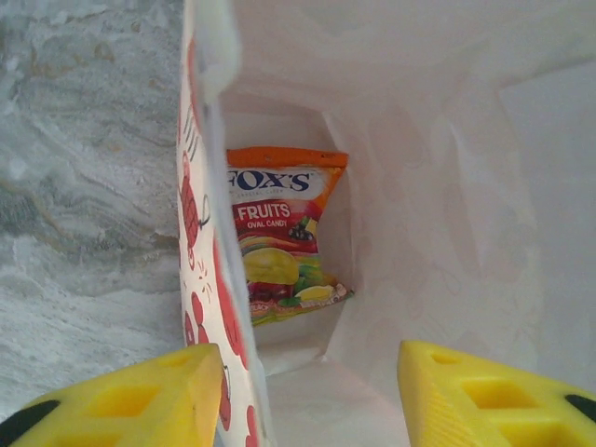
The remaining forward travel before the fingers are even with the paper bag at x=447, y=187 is 13.4 cm.
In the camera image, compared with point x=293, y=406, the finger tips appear higher.
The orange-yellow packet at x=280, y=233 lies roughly 19.3 cm from the fingertips.
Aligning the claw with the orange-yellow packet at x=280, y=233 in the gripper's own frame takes 2.0 cm to the left and 5.7 cm down.
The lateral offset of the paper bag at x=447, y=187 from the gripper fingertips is 8.2 cm to the right.
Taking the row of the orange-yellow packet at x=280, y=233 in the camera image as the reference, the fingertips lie below it.
